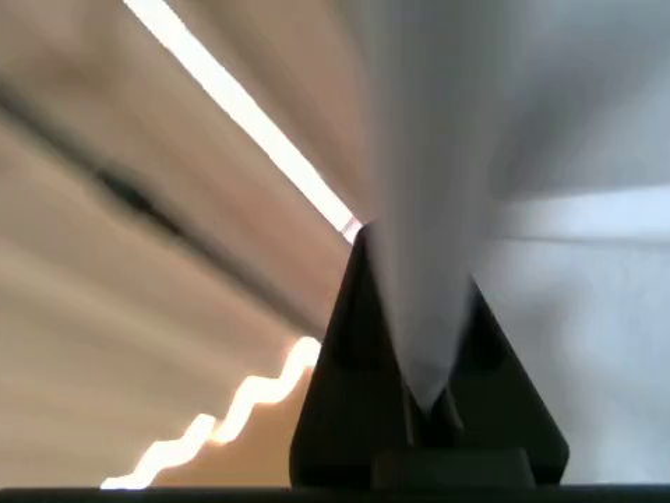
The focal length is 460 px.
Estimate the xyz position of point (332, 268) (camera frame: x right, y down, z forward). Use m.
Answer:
(-0.005, 0.041, 1.071)

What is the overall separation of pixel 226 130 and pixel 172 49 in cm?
14.4

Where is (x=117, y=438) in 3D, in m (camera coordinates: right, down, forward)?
(-0.535, 0.461, 1.143)

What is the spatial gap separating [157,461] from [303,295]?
0.676 meters

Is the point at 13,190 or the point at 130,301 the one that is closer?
the point at 13,190

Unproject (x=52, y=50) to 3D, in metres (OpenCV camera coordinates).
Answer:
(-0.360, -0.256, 0.596)

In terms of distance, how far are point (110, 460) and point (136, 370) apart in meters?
0.349

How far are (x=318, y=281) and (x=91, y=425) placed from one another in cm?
61.9

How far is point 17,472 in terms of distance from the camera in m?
1.063

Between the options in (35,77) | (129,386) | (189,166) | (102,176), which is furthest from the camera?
(129,386)

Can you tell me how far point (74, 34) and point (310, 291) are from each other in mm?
672

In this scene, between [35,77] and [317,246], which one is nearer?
[35,77]

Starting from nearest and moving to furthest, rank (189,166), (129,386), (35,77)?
(35,77), (189,166), (129,386)

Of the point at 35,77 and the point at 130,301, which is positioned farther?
the point at 130,301

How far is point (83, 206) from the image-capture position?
736 millimetres

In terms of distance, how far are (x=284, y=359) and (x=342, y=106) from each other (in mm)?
713

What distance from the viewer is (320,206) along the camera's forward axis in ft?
2.892

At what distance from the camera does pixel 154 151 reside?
72.8cm

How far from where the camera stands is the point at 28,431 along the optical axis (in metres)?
0.999

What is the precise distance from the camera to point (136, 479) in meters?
1.301

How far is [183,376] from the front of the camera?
43.33 inches

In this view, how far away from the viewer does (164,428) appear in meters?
1.198

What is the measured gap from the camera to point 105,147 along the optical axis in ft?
2.211
